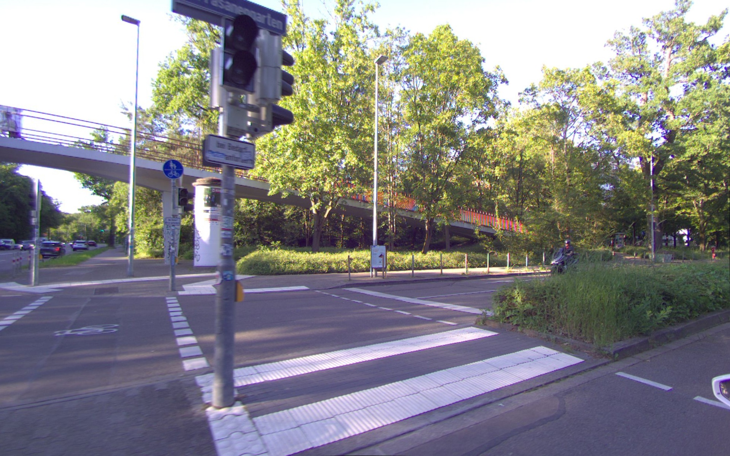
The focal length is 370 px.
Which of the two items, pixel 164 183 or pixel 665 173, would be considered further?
pixel 665 173

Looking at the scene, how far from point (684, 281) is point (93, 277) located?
55.4 ft

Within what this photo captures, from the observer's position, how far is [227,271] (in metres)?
15.5

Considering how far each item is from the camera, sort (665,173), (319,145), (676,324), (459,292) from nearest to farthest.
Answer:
(676,324), (459,292), (319,145), (665,173)

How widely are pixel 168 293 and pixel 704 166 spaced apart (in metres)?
44.2

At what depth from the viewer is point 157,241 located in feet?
96.9

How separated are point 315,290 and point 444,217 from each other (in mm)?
14847

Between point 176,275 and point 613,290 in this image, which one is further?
point 176,275

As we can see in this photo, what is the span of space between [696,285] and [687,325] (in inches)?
63.7

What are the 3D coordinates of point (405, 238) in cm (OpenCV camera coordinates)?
(387, 70, 3820)

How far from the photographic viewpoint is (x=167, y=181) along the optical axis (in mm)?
20345

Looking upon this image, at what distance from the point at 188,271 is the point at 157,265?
300cm

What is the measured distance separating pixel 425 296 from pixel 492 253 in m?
17.4

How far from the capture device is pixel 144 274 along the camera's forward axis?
1433 centimetres

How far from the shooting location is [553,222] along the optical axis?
2952 centimetres

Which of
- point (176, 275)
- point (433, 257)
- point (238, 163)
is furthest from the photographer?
point (433, 257)

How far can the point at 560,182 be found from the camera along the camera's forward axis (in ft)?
101

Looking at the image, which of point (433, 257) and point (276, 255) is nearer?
point (276, 255)

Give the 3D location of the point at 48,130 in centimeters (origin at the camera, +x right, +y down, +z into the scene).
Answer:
(-1418, -426, 1662)

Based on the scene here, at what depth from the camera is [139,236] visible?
3006 centimetres

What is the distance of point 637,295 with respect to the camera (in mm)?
5811

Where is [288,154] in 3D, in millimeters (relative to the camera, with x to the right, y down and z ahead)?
(-3987, -3696, 18741)

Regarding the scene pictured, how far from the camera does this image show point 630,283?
6.00 m
